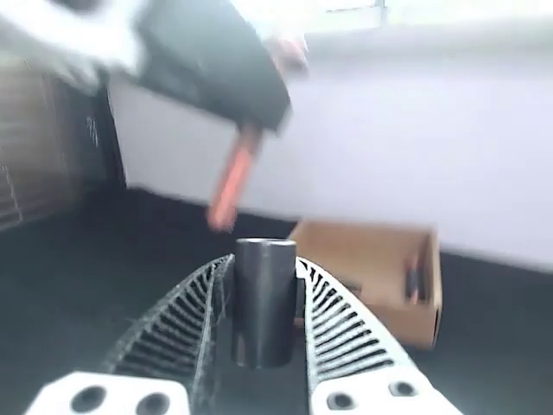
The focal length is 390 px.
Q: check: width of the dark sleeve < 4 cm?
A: yes
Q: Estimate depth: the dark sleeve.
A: Judging by eye, the dark sleeve is 11.9 cm from the camera.
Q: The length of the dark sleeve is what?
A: The length of the dark sleeve is about 3.9 cm.
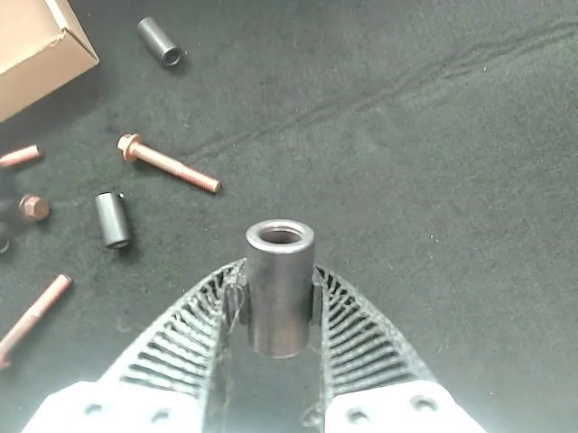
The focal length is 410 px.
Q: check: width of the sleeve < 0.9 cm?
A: no
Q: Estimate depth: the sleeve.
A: Judging by eye, the sleeve is 11.6 cm from the camera.
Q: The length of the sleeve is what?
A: The length of the sleeve is about 4.2 cm.
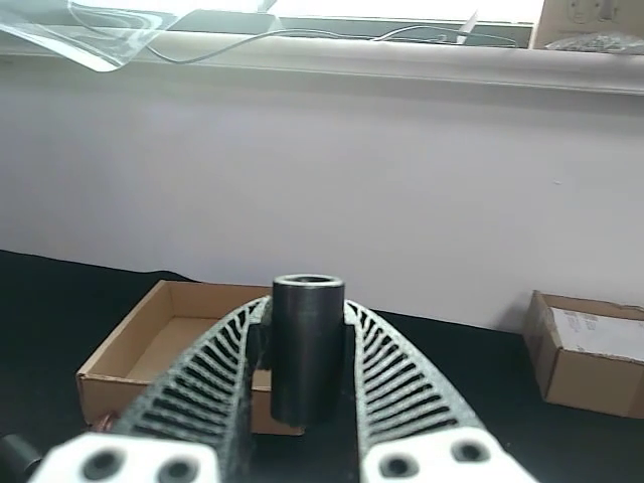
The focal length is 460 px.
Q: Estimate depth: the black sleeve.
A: Judging by eye, the black sleeve is 12.2 cm from the camera.
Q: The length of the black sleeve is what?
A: The length of the black sleeve is about 4.1 cm.
